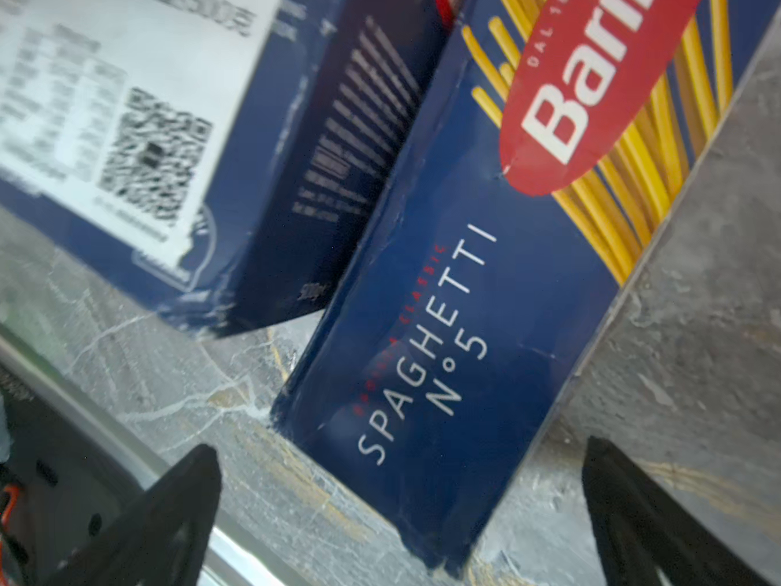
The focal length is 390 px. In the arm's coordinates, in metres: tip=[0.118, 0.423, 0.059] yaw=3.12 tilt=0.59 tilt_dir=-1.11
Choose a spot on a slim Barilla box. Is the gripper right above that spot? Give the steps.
Slim Barilla box: pixel (621, 2)
Spot straight below the gripper: (412, 451)
Gap right in the image ≈ 0.051 m
Gap up in the image ≈ 0.102 m
Image right, in the arm's axes = (cos(yaw), sin(yaw)) = (cos(3.12), sin(3.12)) = (-1.000, 0.022)
Image up, in the arm's axes = (-sin(yaw), cos(yaw)) = (-0.022, -1.000)
Move = gap right * image right + gap up * image up = 0.051 * (-1.000, 0.022) + 0.102 * (-0.022, -1.000) = (-0.053, -0.101) m
Target = tip + move = (0.118, 0.423) + (-0.053, -0.101) = (0.065, 0.322) m
Distance to move = sqrt((-0.053)^2 + (-0.101)^2) = 0.114 m
Lined up (within 0.02 m)? 0.114 >= 0.02, so no
